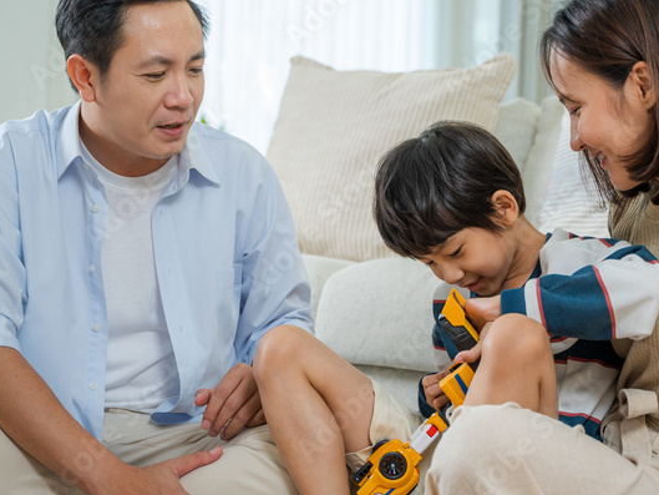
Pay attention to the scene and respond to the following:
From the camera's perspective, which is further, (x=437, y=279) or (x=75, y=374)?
(x=437, y=279)

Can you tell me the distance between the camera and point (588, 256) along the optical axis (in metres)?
1.19

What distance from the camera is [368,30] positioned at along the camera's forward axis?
13.0 ft

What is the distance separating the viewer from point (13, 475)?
1.34 m

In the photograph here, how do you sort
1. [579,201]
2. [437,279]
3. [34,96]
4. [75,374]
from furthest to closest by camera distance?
[34,96]
[579,201]
[437,279]
[75,374]

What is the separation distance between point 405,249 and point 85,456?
0.47 metres

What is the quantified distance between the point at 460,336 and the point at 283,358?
0.75ft

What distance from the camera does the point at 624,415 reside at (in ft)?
3.74

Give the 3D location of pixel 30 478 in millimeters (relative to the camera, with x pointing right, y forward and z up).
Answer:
(-382, 1352, -296)

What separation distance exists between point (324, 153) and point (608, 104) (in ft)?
4.52

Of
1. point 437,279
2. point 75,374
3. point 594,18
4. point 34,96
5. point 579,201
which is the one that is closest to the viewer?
point 594,18

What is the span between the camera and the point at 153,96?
1392mm

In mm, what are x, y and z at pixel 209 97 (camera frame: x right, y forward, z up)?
(-398, 3438, 503)

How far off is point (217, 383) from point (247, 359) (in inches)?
2.8

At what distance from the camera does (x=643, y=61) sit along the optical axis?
1081mm

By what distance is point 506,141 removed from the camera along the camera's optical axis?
2.52 m

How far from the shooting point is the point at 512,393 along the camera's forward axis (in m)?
1.10

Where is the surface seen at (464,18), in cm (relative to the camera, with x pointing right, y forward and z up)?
(58, 430, 99)

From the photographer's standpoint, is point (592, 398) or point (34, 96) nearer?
point (592, 398)

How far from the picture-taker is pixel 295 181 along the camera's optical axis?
2459 mm

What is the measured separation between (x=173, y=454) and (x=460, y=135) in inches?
23.5

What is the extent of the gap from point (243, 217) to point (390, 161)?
0.30 metres

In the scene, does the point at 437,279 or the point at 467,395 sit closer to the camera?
the point at 467,395
